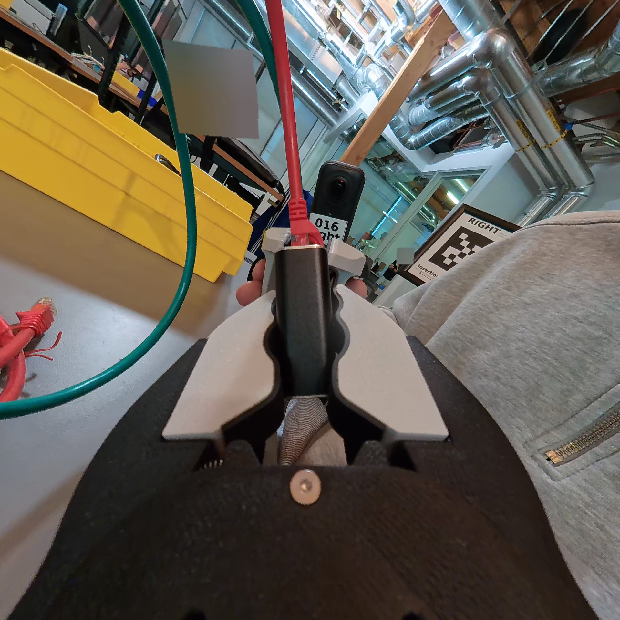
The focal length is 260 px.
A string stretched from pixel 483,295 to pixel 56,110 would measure 0.468 metres.
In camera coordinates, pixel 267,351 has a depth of 0.088 metres.
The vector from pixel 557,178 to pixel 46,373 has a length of 3.578 metres.
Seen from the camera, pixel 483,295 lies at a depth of 0.285 metres.
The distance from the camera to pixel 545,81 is 2.009 metres.
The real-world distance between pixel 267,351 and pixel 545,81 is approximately 3.194 metres.
